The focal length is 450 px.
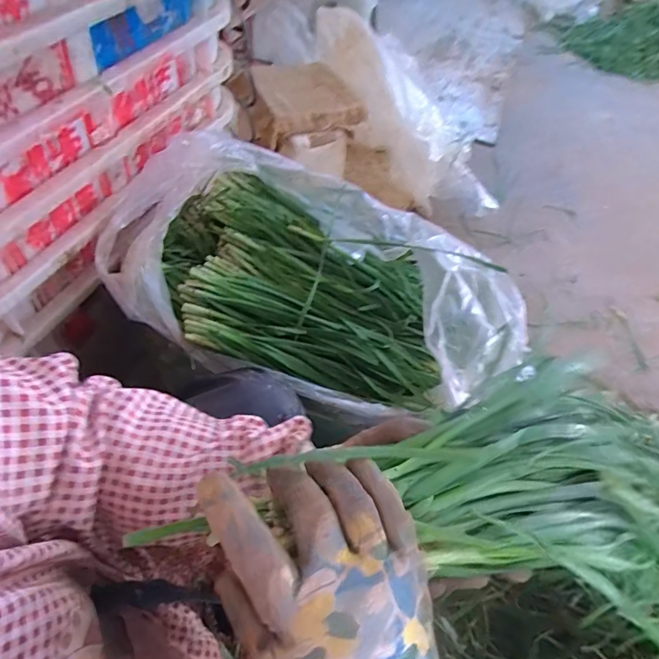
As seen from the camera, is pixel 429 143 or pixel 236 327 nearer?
pixel 236 327

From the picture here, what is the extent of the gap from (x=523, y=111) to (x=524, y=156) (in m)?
0.289

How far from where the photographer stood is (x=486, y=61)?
1947 millimetres

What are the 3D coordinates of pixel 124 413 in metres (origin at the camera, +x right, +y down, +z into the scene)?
(-0.146, 0.060, 0.320)

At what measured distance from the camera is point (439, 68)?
71.49 inches

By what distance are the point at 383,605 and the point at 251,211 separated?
580 millimetres

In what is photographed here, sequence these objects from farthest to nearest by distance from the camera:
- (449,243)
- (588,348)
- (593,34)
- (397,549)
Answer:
(593,34), (588,348), (449,243), (397,549)

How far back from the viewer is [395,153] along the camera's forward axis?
4.311 ft

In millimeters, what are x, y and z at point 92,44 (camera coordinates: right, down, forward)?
(-258, -310, 487)

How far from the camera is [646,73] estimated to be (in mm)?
2042

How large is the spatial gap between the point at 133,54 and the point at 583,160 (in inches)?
65.01

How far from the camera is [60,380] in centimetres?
29.0

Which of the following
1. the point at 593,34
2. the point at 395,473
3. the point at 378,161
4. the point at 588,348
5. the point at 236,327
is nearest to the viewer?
the point at 395,473

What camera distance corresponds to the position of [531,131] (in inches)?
67.50

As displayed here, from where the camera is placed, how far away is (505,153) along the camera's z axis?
1.613m

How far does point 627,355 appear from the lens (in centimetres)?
112.6

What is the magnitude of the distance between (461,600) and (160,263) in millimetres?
681

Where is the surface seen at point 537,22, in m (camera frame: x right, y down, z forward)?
(1.025, -1.507, 2.199)

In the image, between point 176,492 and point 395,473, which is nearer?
point 395,473

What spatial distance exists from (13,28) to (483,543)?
564 millimetres

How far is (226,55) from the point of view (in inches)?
29.23

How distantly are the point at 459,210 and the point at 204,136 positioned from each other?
2.988ft
